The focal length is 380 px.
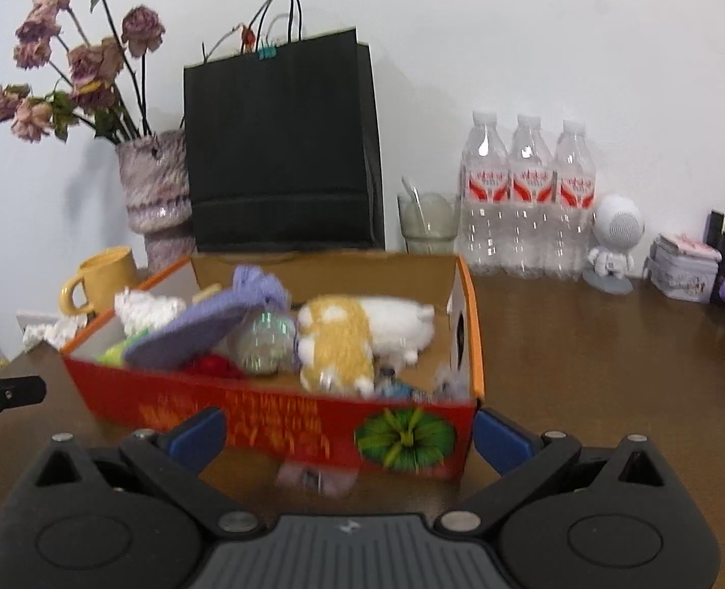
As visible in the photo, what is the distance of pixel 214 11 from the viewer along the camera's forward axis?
17.81 inches

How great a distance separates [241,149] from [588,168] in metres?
0.455

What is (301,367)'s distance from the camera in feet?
0.926

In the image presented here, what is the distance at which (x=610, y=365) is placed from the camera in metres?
0.309

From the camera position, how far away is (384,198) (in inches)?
21.56

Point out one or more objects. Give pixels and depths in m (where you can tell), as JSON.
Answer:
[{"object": "clear iridescent ball", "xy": [266, 341]}, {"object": "yellow-and-white plush toy", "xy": [351, 341], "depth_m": 0.284}]

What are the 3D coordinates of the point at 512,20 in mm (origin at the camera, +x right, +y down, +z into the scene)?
(210, -385, 394)

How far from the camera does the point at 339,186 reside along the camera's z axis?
43.4 centimetres

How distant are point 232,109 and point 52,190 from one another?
2.039 ft

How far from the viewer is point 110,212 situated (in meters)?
0.656

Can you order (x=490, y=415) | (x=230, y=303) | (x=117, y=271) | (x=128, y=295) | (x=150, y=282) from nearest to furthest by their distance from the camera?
1. (x=490, y=415)
2. (x=230, y=303)
3. (x=128, y=295)
4. (x=150, y=282)
5. (x=117, y=271)

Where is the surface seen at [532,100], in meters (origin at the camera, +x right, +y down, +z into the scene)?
(0.237, -0.275, 0.442)

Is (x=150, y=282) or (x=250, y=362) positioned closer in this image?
(x=250, y=362)

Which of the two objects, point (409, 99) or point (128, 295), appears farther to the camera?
point (409, 99)

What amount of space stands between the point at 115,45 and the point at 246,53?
0.591 ft

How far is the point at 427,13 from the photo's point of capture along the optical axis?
41.6 cm

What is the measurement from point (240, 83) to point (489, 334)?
16.74 inches

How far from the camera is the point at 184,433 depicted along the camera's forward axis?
0.096 metres
